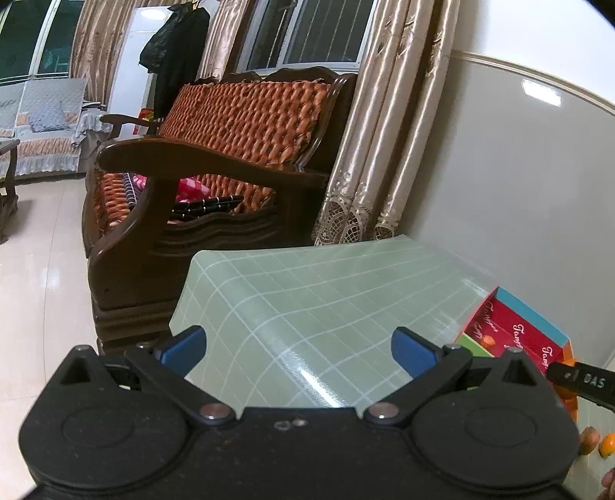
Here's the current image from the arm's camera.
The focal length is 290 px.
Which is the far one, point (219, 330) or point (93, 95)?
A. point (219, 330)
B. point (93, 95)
B
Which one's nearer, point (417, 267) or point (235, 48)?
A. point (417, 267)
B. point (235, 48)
A
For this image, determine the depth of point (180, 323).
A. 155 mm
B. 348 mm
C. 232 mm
B
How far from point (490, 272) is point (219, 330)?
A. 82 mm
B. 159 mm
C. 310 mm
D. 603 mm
D
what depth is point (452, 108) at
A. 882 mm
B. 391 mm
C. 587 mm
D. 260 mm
C
